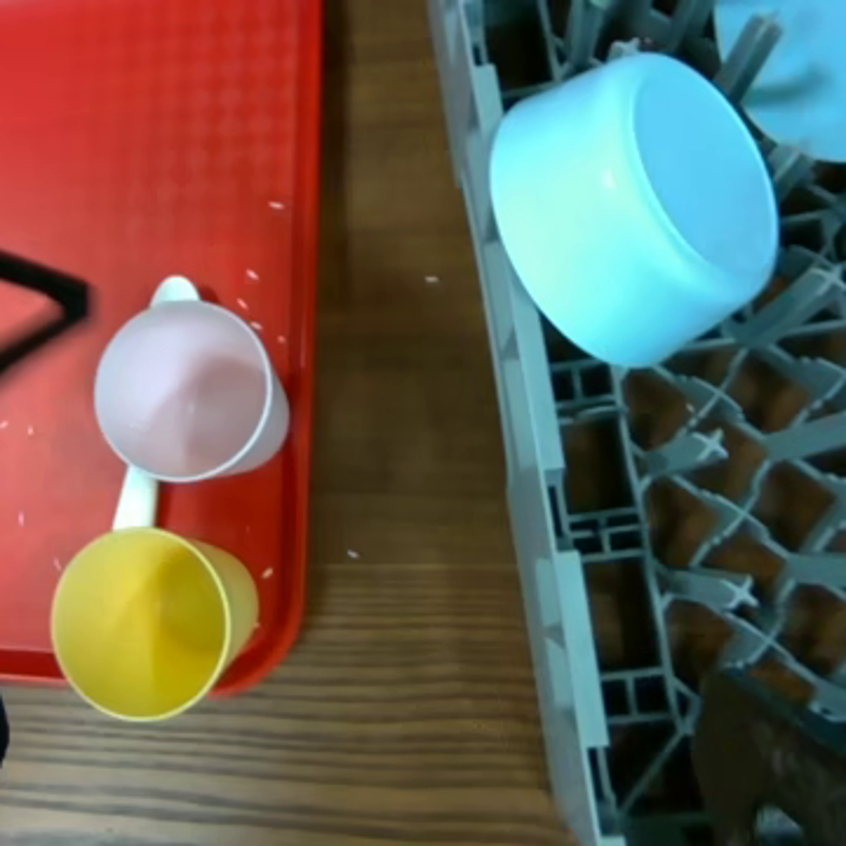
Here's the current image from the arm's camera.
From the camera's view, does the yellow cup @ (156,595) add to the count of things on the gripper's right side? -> No
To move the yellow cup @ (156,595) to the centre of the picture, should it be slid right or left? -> Right
